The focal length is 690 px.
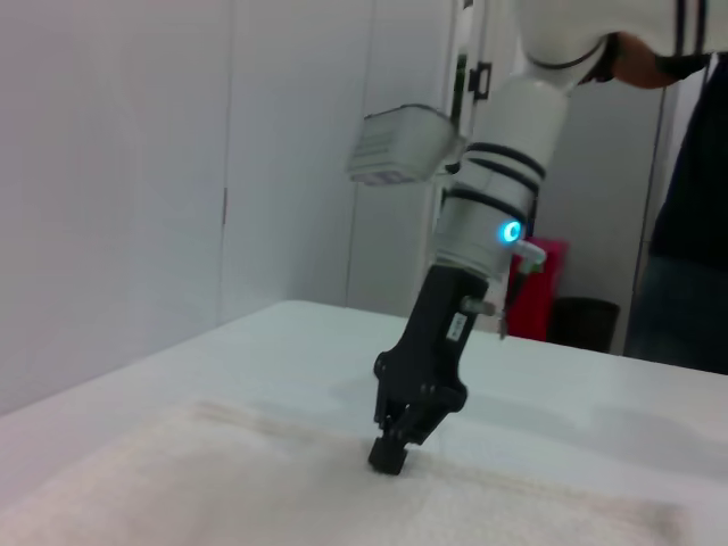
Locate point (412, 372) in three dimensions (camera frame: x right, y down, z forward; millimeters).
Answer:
(38, 65, 465)

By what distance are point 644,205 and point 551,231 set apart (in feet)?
1.60

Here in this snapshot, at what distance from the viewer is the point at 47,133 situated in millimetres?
530

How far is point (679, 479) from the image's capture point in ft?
1.71

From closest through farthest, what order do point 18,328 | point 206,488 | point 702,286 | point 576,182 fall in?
1. point 206,488
2. point 18,328
3. point 702,286
4. point 576,182

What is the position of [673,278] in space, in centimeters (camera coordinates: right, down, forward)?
(54.3, 0.4, 119.7)

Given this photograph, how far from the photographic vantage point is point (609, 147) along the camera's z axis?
3176 mm

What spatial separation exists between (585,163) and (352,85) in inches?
97.94

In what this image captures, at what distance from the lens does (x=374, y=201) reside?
121.2 cm

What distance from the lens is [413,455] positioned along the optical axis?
20.30 inches

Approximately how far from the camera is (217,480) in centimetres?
45.9

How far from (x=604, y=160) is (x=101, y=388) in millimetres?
2997

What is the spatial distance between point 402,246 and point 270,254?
53.2 cm

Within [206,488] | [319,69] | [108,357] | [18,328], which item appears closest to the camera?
[206,488]

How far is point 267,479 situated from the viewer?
0.47 m

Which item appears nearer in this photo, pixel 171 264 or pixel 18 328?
pixel 18 328

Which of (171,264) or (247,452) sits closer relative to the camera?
(247,452)

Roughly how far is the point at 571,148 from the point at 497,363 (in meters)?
2.79

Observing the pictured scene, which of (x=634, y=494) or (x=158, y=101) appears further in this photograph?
(x=158, y=101)

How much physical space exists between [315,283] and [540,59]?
1.973 feet

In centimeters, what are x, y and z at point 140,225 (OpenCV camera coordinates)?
(-20.1, -4.7, 65.0)

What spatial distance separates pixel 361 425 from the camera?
1.862 feet

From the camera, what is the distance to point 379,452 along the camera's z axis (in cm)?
48.0
